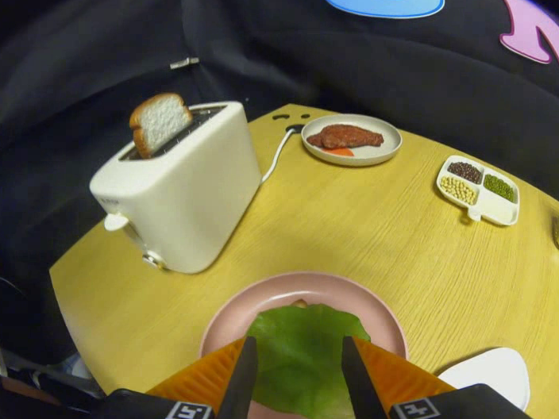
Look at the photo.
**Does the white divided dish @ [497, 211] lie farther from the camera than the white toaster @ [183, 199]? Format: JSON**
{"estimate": true}

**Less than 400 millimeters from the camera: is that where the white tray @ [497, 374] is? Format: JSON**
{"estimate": true}

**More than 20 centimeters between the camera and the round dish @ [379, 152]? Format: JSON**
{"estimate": true}

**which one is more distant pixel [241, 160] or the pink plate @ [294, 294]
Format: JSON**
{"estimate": "pixel [241, 160]"}

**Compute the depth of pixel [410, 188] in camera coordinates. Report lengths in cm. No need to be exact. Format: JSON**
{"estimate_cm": 40}

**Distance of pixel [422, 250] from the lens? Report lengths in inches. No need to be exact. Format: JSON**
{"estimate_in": 12}

